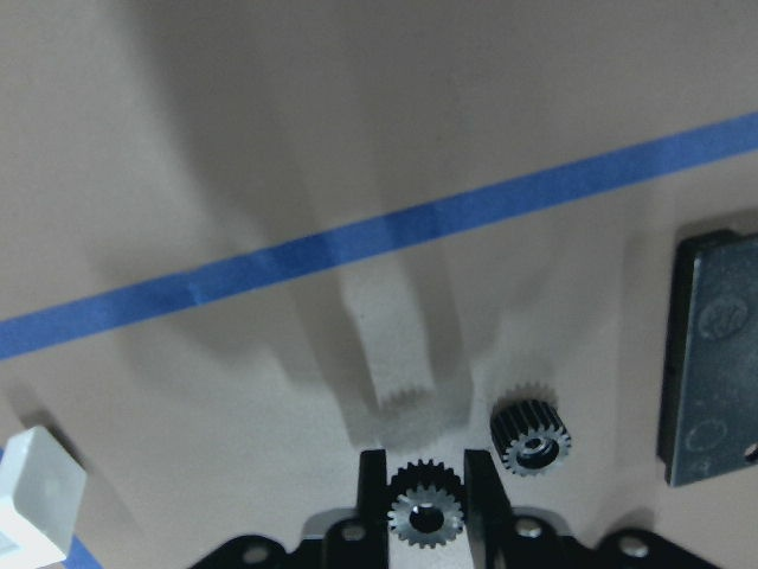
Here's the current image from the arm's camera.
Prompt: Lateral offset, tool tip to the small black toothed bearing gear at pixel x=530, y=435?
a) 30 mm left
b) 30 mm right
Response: b

